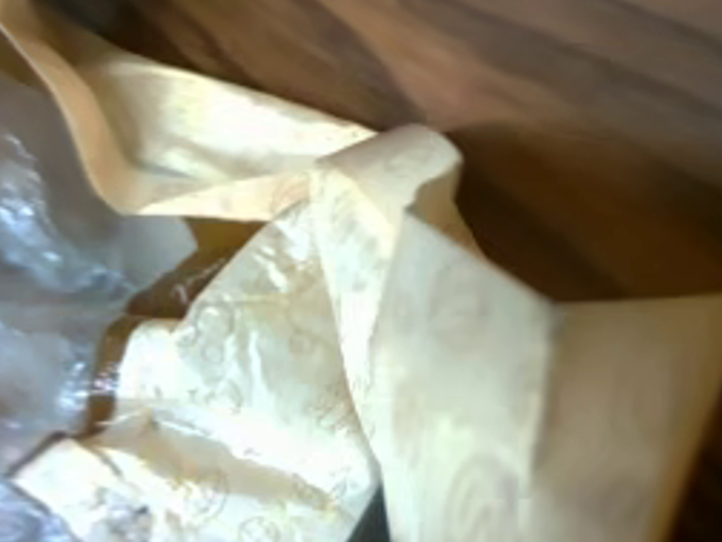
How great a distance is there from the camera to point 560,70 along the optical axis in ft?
0.328

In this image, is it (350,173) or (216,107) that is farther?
(216,107)

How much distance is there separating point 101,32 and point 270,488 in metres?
0.079

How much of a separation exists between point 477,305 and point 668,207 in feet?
0.091

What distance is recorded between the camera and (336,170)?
0.104 metres

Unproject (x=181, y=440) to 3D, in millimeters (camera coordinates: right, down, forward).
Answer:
(-23, 22, 129)

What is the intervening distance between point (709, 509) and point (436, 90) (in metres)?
0.056

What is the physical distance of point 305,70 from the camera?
126mm

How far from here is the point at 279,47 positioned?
129 millimetres

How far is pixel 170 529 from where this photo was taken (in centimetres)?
13.0

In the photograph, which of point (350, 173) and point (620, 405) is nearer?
point (620, 405)

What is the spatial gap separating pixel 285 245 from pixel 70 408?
45mm

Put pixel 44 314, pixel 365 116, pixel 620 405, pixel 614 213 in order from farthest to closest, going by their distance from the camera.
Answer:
pixel 44 314, pixel 365 116, pixel 614 213, pixel 620 405

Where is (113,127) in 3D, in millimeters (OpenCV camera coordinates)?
(-35, -21, 140)

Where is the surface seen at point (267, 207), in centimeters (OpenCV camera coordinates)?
(-1.2, -0.8, 12.4)

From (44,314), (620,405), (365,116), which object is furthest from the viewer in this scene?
(44,314)

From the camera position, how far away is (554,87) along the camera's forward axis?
101mm

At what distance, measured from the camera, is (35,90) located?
13.6cm

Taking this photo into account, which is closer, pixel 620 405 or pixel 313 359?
pixel 620 405

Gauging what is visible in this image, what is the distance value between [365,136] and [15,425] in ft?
0.232

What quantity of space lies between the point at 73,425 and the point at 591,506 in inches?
3.54

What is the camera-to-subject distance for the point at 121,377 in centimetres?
13.6

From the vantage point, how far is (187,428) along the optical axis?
12.9 cm
